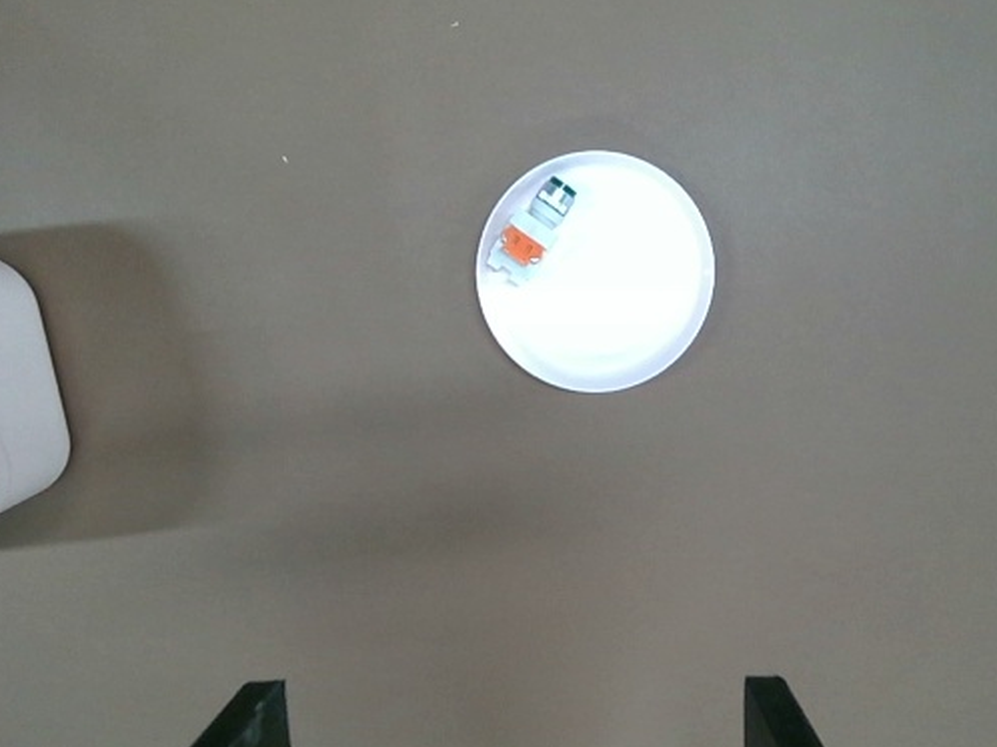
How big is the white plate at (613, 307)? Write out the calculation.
True size: about 18.3 cm
Edge pixels: (595, 153), (595, 391)
Size in the image = 391 - 153 = 238 px
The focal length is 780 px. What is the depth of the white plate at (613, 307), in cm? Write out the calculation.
Depth = focal length * true size / size in the image = 780 * 18.3 / 238 = 60.0 cm
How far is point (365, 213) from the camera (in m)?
0.61
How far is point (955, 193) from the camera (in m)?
0.60
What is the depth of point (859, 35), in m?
0.58
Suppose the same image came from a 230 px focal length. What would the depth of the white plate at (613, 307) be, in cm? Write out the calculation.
Depth = focal length * true size / size in the image = 230 * 18.3 / 238 = 17.7 cm
